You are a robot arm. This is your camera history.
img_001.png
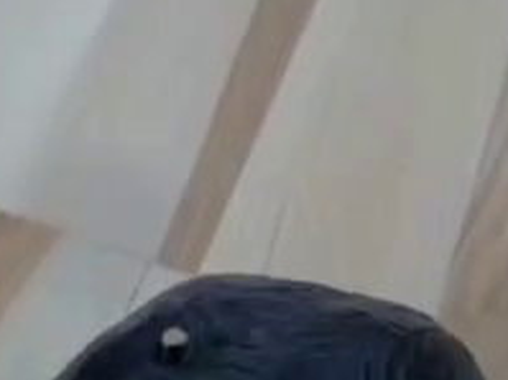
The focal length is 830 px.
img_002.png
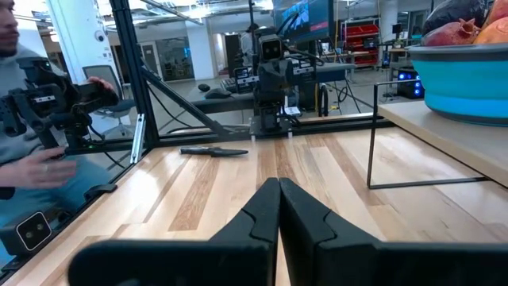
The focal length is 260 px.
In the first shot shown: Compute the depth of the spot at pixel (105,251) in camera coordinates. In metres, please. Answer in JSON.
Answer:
{"estimate_m": 0.160}
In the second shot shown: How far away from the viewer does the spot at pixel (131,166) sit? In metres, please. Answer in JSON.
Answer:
{"estimate_m": 0.652}
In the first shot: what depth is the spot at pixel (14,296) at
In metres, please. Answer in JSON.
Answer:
{"estimate_m": 0.153}
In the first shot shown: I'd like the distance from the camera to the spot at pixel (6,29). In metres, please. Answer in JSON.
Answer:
{"estimate_m": 0.191}
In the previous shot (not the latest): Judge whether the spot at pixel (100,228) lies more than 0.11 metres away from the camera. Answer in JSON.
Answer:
{"estimate": true}
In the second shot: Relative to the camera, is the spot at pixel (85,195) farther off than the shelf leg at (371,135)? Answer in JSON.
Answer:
{"estimate": true}
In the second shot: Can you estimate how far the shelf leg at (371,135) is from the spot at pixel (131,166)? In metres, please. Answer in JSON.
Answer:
{"estimate_m": 0.557}
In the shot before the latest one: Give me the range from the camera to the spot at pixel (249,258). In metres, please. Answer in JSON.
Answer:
{"estimate_m": 0.160}
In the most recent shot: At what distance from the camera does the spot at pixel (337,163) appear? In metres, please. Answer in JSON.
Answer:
{"estimate_m": 0.559}
